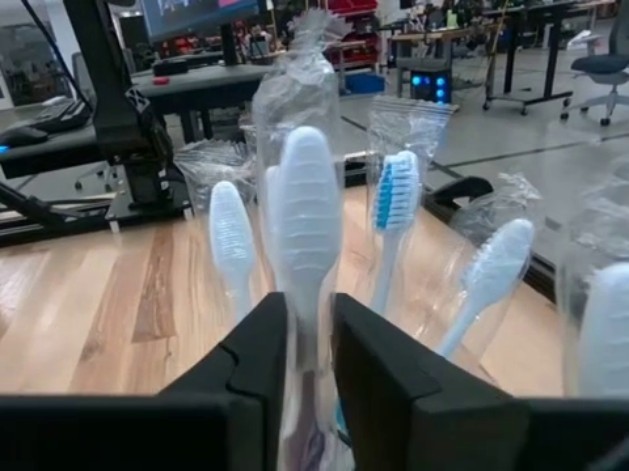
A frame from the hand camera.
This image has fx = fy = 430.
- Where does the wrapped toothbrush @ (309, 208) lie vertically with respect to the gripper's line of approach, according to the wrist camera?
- That's 2.8cm up, gripper frame.
